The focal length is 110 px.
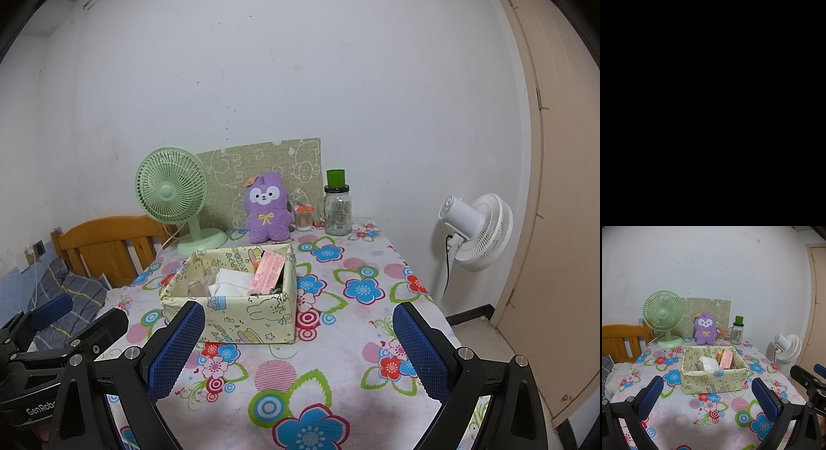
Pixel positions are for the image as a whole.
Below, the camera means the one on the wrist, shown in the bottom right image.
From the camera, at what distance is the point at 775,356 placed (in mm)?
815

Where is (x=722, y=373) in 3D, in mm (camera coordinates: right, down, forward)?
(24, 97, 276)

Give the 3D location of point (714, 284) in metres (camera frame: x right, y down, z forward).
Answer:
(0.010, -0.375, 0.675)

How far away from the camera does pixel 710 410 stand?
24.7 centimetres

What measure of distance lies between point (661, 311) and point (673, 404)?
40.6 centimetres

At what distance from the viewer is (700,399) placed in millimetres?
280

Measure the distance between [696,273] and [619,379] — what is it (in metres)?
0.792

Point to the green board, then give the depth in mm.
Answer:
(707,306), 725 mm

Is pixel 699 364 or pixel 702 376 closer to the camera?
pixel 702 376

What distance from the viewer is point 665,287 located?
0.613 m

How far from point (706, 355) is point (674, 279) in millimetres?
561

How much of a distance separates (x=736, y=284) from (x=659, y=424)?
2.817ft

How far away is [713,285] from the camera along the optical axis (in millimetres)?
677

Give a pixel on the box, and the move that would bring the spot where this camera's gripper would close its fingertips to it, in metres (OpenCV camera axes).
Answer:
(714, 380), offset (0.012, 0.075, 0.155)

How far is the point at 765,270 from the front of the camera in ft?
2.244

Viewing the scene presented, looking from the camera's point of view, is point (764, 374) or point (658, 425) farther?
point (764, 374)

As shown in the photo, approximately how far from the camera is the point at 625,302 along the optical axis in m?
0.562

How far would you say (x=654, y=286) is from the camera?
1.933ft

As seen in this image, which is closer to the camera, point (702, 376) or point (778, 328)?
point (702, 376)
